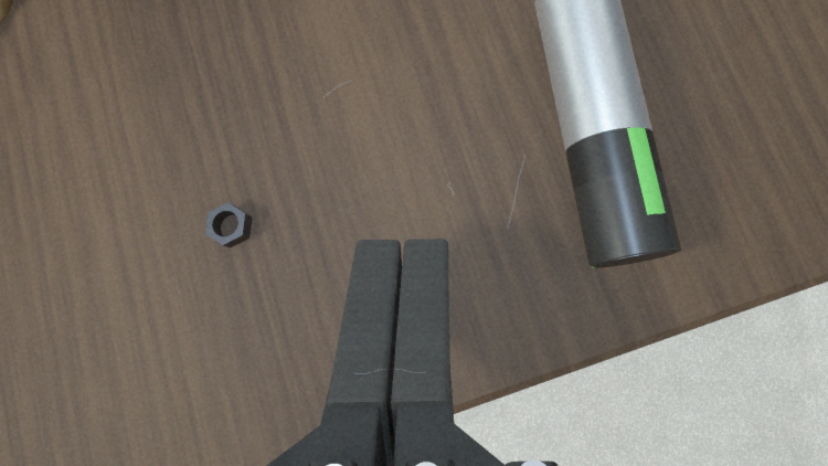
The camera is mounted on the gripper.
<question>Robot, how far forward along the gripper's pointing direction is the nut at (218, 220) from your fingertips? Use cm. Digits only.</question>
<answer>2.4</answer>
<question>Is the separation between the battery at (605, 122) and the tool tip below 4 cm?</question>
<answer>no</answer>
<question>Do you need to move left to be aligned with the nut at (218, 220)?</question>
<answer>yes</answer>
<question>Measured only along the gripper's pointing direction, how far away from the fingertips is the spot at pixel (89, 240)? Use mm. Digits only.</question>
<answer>24</answer>
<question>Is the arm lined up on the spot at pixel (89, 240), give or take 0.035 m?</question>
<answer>no</answer>
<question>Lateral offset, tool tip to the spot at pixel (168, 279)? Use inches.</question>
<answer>left: 2.5</answer>
